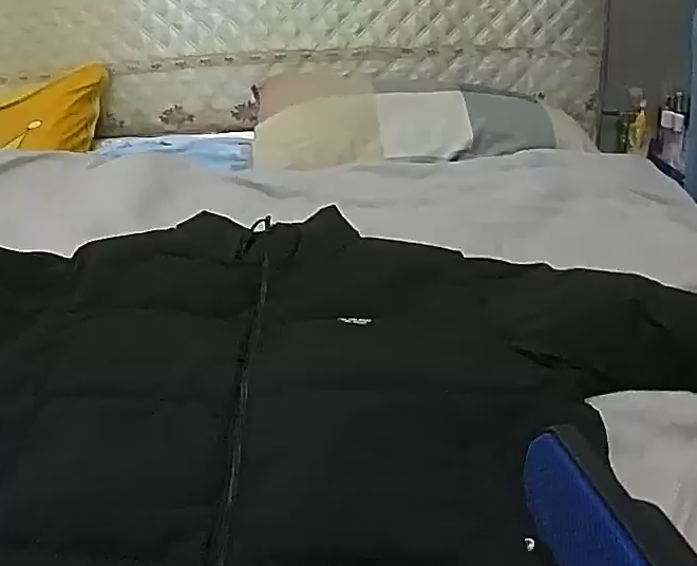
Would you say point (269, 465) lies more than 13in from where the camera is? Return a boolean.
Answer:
true
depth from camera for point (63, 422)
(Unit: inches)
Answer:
18.8in
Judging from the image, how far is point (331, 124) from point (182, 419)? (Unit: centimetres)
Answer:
79.0cm
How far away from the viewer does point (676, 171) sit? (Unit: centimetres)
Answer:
135.3cm
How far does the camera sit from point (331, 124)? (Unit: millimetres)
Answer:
1165mm
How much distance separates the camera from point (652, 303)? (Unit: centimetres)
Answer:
61.0cm
